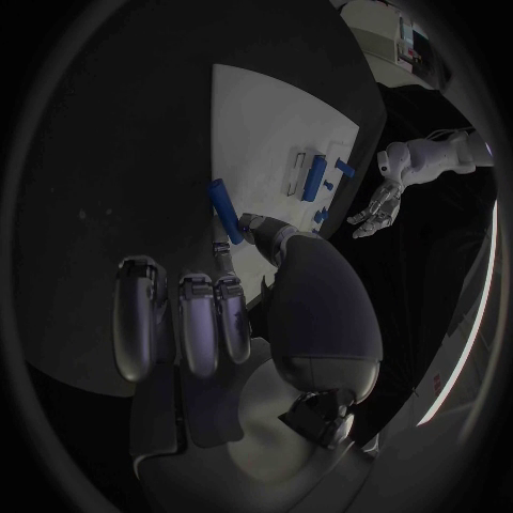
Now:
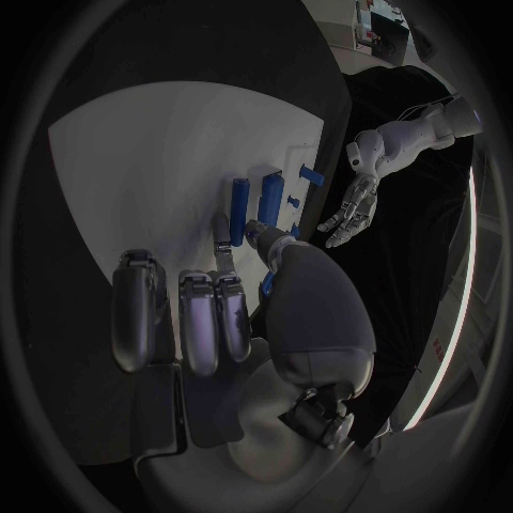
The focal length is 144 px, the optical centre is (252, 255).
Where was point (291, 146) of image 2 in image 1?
[332, 140]
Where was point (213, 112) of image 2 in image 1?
[291, 102]
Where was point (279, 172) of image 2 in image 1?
[323, 156]
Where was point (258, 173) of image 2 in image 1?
[310, 152]
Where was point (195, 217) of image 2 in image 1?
[268, 167]
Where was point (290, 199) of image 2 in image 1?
[325, 182]
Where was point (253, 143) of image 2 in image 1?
[309, 130]
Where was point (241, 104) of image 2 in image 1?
[306, 101]
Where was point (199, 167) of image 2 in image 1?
[278, 134]
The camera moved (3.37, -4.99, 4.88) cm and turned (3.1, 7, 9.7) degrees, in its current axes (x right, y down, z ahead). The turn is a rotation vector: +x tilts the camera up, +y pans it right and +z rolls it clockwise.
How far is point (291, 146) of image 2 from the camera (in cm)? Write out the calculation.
Same point in image 1: (332, 140)
Lens distortion: too large to triangulate
Estimated depth ≈ 18.6 cm
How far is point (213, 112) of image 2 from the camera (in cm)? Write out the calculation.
Same point in image 1: (291, 102)
Lens distortion: too large to triangulate
Estimated depth ≈ 8.3 cm
